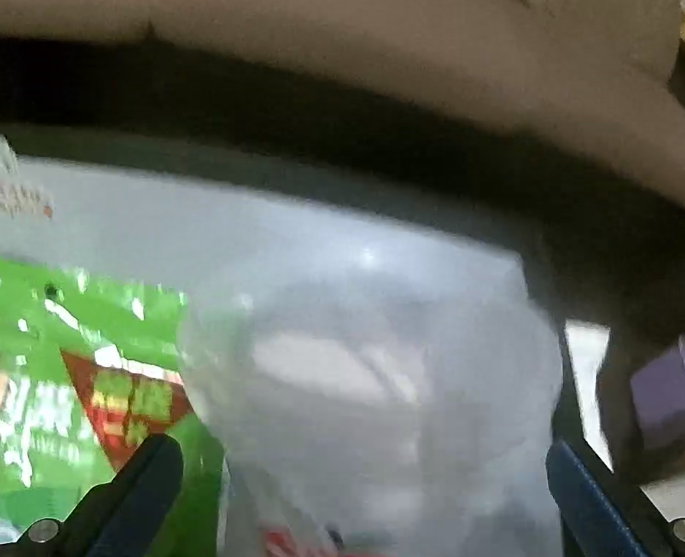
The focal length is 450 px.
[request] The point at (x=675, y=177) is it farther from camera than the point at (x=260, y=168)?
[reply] yes
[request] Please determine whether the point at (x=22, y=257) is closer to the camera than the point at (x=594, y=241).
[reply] yes
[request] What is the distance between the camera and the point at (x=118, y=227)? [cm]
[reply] about 17.2 cm
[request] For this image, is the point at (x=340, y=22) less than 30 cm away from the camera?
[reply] no
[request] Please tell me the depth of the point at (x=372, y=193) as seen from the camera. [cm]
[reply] about 16.4 cm
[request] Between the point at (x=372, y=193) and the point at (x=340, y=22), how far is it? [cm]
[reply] about 52.3 cm
